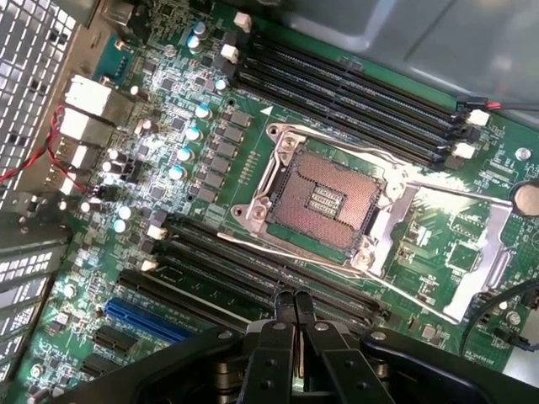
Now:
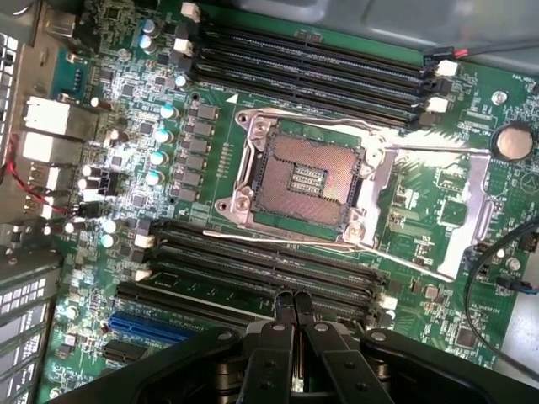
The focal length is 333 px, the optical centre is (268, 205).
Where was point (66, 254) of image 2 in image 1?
[75, 232]
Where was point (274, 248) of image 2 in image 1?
[282, 262]
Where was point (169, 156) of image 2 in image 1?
[195, 155]
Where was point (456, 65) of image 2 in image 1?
[487, 116]
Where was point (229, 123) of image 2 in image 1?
[259, 133]
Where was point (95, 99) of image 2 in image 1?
[135, 88]
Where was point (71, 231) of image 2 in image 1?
[86, 210]
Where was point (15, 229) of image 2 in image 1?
[33, 199]
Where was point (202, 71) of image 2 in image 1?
[242, 79]
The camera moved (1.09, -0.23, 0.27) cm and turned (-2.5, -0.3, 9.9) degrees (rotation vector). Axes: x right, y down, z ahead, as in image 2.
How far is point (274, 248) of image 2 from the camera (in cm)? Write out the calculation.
Same point in image 1: (282, 262)
Lens distortion: small
Without the rotation = (282, 262) rotated by (2.5, 0.3, -9.9) degrees = (292, 244)
Disparity in x = 292 − 274 = 18 px
Pixels from centre = 292 − 268 = 24 px
Depth = (focal length × move right − pixels from centre × move ahead) ÷ disparity = (333 × 1.09 − 24 × 0.27) ÷ 18 = (362.97 − 6.48) ÷ 18 = 356.49 ÷ 18 = 19.8 cm
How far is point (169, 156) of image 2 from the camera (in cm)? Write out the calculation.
Same point in image 1: (195, 155)
Lens distortion: small
Without the rotation = (195, 155) rotated by (2.5, 0.3, -9.9) degrees = (188, 153)
Disparity in x = 188 − 169 = 19 px
Pixels from centre = 188 − 268 = -80 px
Depth = (focal length × move right − pixels from centre × move ahead) ÷ disparity = (333 × 1.09 − (-80) × 0.27) ÷ 19 = (362.97 − (-21.6)) ÷ 19 = 384.57 ÷ 19 = 20.2 cm
